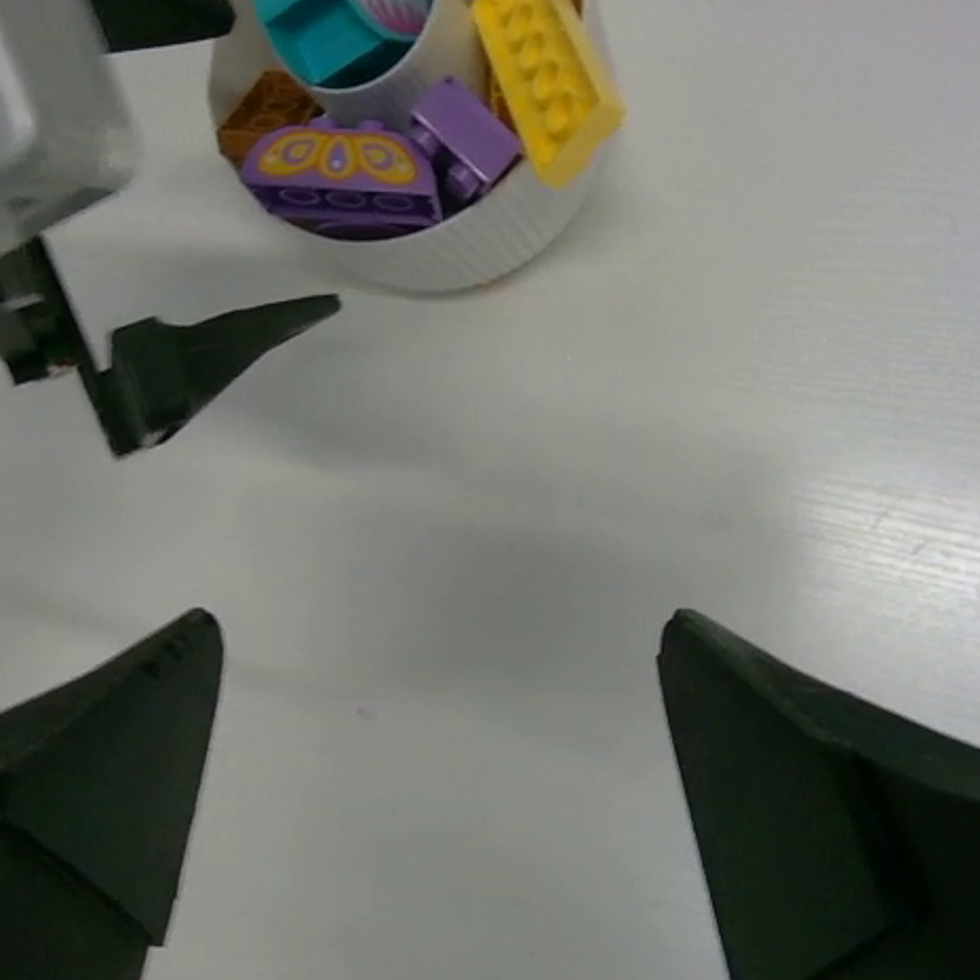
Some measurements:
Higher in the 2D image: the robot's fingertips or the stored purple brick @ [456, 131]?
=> the stored purple brick @ [456, 131]
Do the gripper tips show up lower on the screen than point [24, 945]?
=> no
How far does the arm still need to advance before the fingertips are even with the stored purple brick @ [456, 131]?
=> approx. 0.17 m
